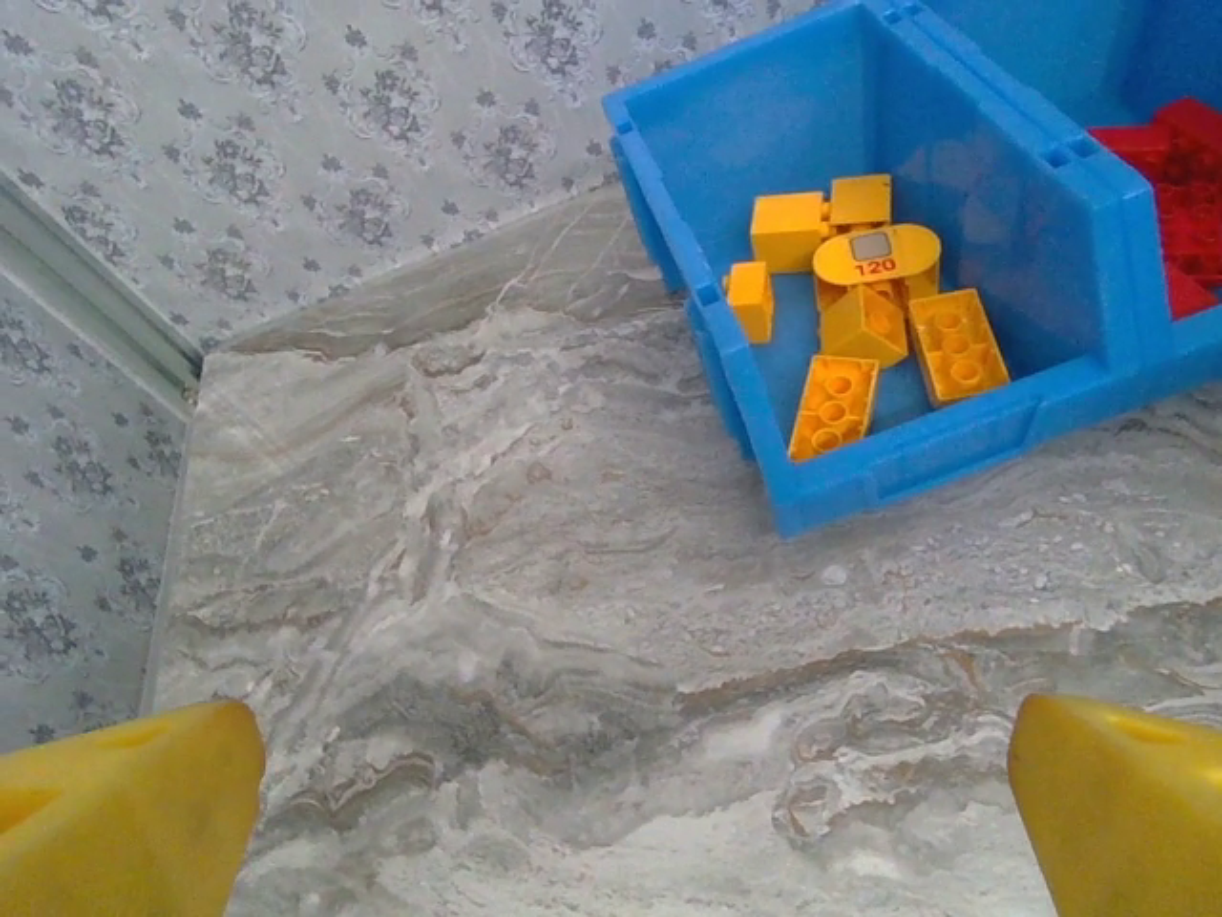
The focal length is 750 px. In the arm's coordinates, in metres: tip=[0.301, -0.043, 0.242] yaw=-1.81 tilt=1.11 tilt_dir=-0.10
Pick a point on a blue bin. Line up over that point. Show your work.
Blue bin: at (917, 480)
Where the gripper would land: below the image
Error right in the image ~ 0.073 m
Error up in the image ~ 0.157 m
Image right, in the arm's axes = (cos(yaw), sin(yaw)) = (cos(-1.81), sin(-1.81)) = (-0.237, -0.972)
Image up, in the arm's axes = (-sin(yaw), cos(yaw)) = (0.972, -0.237)
Move = error right * image right + error up * image up = 0.073 * (-0.237, -0.972) + 0.157 * (0.972, -0.237) = (0.135, -0.108) m
New position = tip + move = (0.301, -0.043) + (0.135, -0.108) = (0.436, -0.151) m
Length of the move = sqrt(0.135**2 + (-0.108)**2) = 0.173 m
Lined up to begin with (within 0.02 m)? 0.173 >= 0.02, so no
